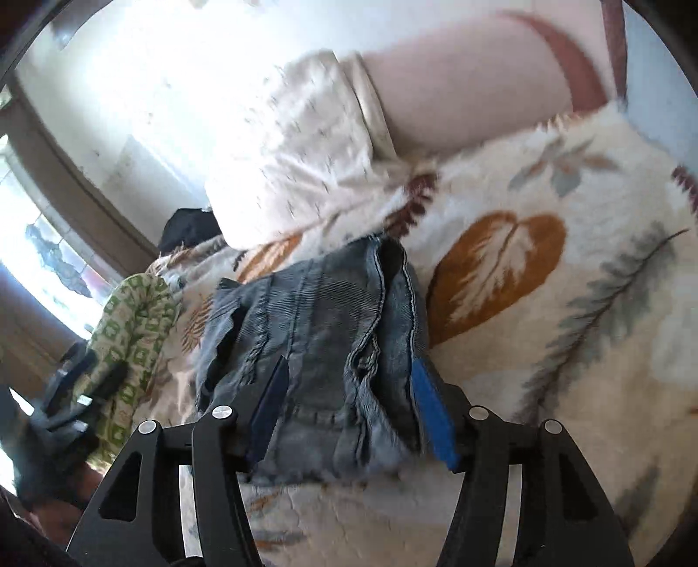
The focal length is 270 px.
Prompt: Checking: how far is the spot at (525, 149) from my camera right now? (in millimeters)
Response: 271 mm

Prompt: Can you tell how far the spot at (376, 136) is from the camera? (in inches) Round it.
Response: 14 in

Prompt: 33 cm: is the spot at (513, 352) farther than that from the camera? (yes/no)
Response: no

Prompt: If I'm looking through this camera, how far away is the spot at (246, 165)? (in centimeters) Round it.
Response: 41 cm

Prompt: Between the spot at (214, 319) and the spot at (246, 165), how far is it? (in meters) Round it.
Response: 0.30 m

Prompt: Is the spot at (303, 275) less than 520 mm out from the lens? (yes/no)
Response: yes

